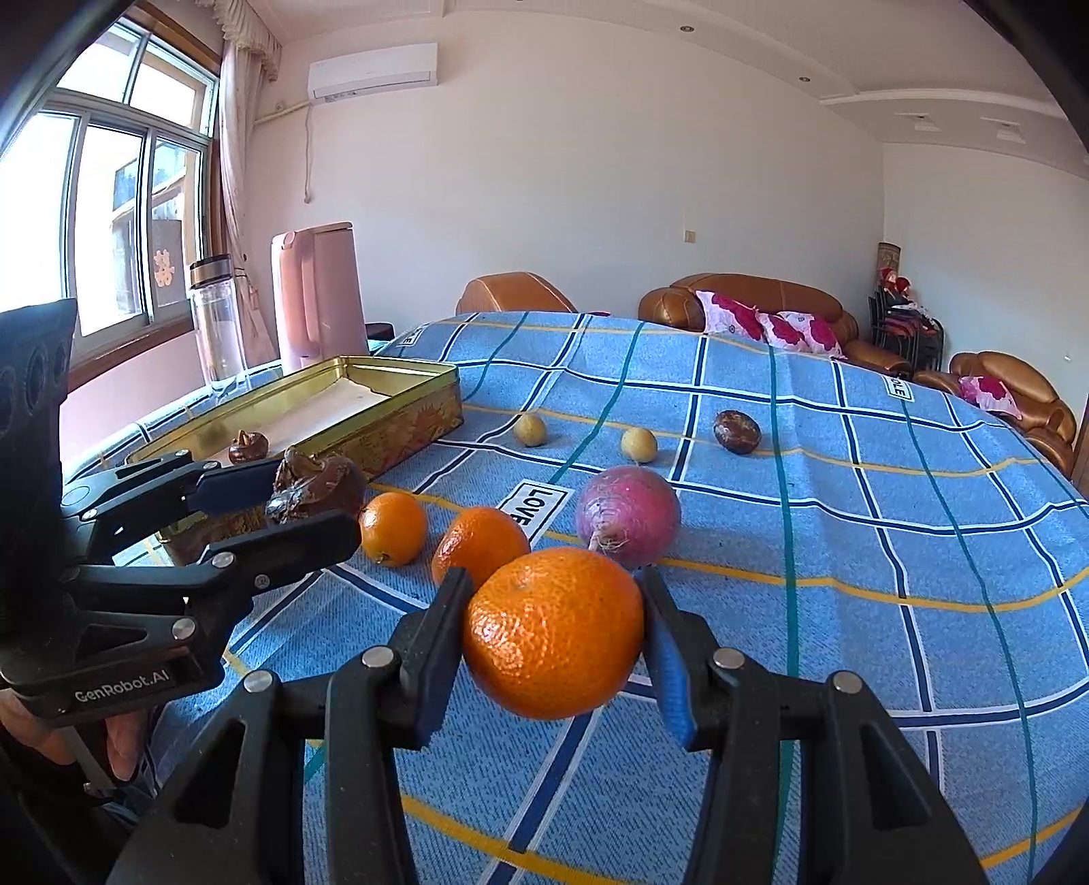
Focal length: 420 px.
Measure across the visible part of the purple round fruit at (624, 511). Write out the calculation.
Real span ~ 5.1 cm
Edges: (583, 489), (675, 539)
Apparent span = sqrt((675 - 583)**2 + (539 - 489)**2) = 105 px
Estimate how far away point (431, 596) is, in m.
0.189
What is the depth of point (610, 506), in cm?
18.7
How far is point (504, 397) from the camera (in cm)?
42.4
